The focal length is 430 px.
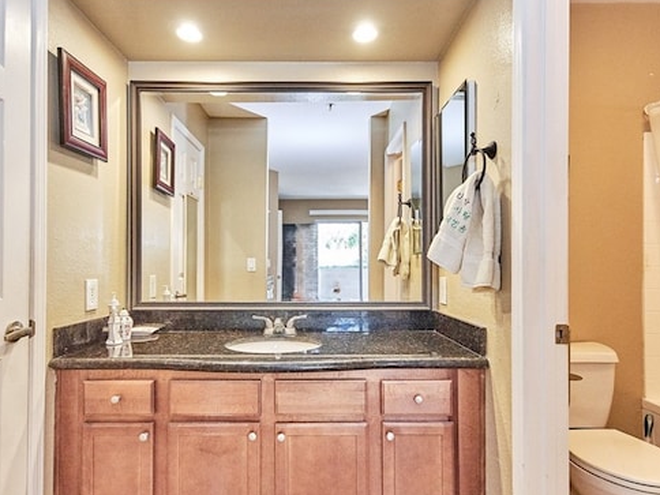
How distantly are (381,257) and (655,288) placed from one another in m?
1.44

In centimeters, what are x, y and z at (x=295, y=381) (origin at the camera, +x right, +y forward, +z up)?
(-13, 155, -49)

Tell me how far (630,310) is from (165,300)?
94.0 inches

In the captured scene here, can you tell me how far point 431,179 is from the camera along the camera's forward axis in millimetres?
2169

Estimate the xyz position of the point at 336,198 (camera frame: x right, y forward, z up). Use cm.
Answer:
(3, 220, 25)

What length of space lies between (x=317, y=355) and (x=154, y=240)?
110 centimetres

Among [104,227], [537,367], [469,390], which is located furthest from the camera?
[104,227]

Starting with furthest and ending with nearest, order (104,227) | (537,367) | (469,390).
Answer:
(104,227), (469,390), (537,367)

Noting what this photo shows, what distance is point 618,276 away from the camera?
7.36ft

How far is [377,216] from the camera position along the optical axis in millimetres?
2214

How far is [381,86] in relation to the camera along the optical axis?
2191 millimetres

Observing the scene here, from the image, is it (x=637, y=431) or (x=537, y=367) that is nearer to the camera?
(x=537, y=367)

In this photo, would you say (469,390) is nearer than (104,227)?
Yes

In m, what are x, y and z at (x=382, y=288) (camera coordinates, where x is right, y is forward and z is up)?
(0.27, 2.18, -0.21)

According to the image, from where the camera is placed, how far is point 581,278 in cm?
221

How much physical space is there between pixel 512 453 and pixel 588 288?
1199 millimetres

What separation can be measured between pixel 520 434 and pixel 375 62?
1.77 meters

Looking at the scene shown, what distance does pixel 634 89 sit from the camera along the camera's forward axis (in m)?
2.28

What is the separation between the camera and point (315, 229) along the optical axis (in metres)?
2.20

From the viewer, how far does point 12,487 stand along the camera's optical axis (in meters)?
1.39

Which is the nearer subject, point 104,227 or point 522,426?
point 522,426

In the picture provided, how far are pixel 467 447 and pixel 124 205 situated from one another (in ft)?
6.09

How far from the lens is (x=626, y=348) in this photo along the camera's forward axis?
2.24 m
